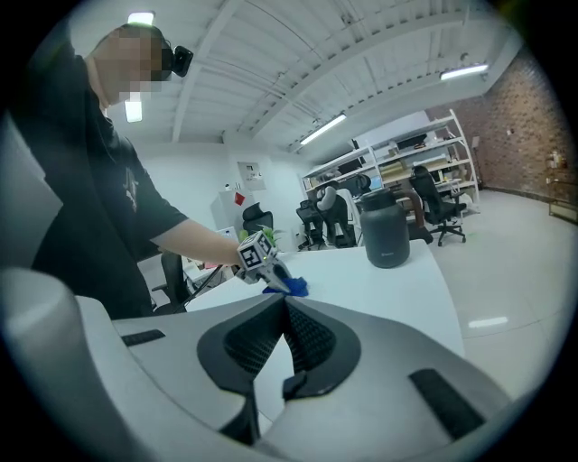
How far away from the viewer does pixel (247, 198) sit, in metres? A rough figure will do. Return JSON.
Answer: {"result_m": 1.85}
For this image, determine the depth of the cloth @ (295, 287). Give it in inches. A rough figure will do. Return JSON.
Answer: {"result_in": 15}
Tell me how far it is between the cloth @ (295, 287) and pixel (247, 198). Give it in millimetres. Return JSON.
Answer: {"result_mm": 1696}
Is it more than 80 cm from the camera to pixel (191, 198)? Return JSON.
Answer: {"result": true}
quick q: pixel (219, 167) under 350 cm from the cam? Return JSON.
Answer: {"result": true}
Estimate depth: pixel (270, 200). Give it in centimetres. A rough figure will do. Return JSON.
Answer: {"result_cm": 259}
